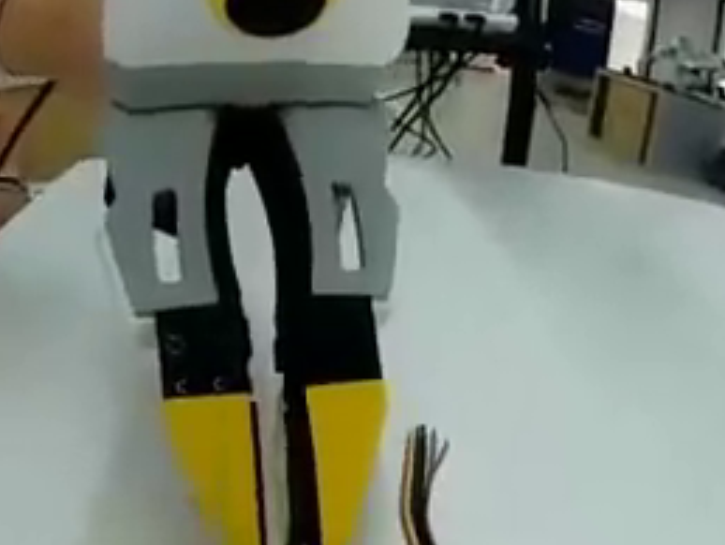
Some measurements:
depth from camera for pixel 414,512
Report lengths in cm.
17.1 cm
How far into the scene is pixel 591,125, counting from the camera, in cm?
517.1 cm
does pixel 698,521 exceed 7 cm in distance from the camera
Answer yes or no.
Yes
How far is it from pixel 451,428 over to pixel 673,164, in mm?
5041 mm
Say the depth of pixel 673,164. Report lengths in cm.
443.6 cm
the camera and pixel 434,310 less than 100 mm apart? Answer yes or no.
No
